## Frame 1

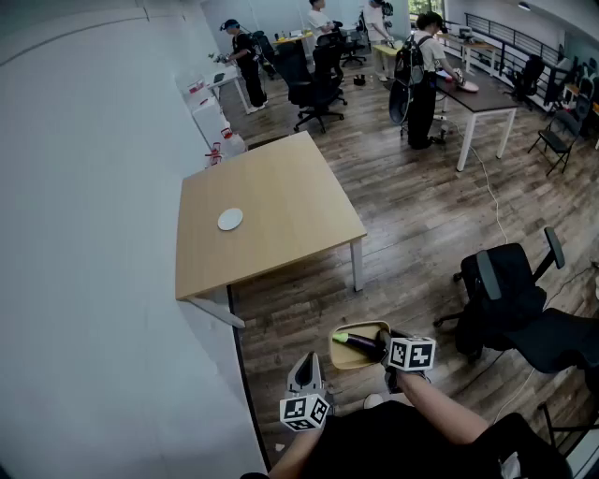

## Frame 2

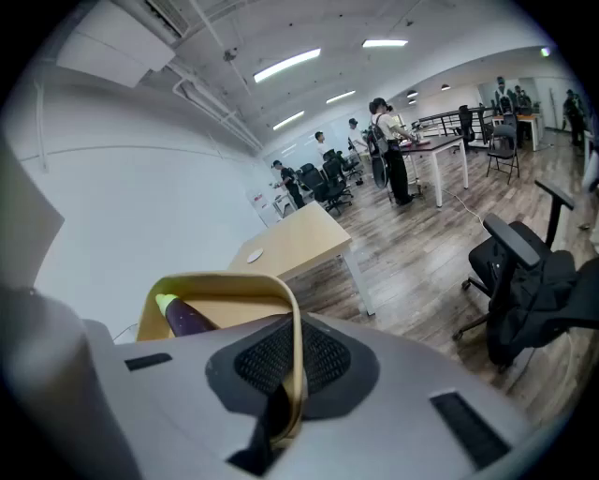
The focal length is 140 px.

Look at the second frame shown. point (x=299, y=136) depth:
4.23 metres
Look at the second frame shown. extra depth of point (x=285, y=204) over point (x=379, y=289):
4.73 metres
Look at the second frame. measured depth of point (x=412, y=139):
1.31 metres
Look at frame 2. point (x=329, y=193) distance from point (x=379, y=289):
2.02 metres
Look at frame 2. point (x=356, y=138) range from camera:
2.87 metres
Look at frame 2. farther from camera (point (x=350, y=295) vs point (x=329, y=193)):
point (x=329, y=193)
